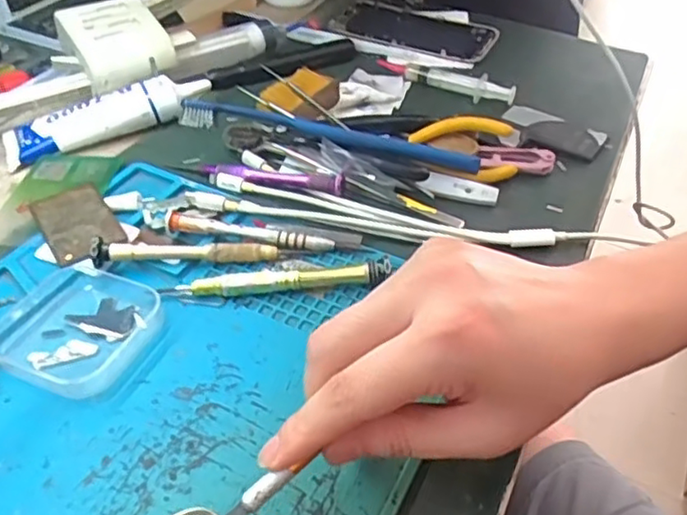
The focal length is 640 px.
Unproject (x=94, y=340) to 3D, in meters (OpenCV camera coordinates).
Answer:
(-0.118, 0.040, 0.325)

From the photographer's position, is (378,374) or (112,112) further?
(112,112)

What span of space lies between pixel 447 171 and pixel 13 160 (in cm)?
27.7

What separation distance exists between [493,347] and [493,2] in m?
0.548

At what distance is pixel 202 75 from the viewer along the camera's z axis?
493 mm

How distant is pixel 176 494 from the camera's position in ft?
0.887

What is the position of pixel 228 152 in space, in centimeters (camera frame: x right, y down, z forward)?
(-7.5, -7.1, 44.3)

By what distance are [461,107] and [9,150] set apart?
313 millimetres

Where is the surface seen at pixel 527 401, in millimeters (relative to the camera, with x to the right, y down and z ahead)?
(66, 52, 225)

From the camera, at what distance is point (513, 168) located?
16.32 inches

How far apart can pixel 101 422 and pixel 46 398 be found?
0.029 m

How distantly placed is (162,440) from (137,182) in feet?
0.605

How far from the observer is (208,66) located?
1.629ft

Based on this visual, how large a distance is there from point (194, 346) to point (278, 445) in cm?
9.9

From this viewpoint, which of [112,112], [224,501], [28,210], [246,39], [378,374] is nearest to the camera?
[378,374]

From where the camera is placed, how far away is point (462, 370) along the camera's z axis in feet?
0.712

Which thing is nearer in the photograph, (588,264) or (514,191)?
(588,264)

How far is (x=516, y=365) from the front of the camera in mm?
220

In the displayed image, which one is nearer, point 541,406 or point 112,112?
point 541,406

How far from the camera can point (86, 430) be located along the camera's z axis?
11.56 inches

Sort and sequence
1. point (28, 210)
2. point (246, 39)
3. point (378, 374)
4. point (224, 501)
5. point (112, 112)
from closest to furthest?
point (378, 374) < point (224, 501) < point (28, 210) < point (112, 112) < point (246, 39)

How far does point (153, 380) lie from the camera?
0.310m

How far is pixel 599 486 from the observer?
536 millimetres
